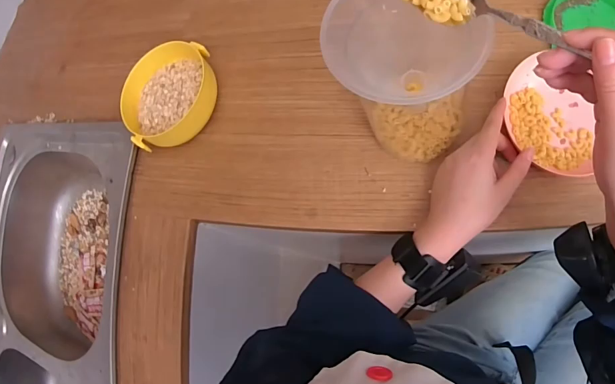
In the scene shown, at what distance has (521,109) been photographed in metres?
0.373

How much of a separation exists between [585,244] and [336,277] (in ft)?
0.792

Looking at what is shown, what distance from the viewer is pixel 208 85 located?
0.455 meters

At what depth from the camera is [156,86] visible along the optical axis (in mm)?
491

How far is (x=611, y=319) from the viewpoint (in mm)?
225

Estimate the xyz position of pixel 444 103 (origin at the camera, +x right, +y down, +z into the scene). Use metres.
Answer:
(0.133, -0.085, 0.378)

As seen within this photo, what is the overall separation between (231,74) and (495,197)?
13.63 inches

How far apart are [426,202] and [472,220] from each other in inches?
2.53

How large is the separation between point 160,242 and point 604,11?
2.009 ft

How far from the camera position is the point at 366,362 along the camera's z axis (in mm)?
315

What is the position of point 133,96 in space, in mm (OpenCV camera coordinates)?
(-226, -108, 479)

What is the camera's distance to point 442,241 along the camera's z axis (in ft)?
1.138

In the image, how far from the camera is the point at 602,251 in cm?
23.2

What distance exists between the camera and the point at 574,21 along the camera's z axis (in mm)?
382

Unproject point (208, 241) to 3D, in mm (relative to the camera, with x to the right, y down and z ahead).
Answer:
(-152, 79, 617)

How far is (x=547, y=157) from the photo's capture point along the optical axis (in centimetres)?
35.4
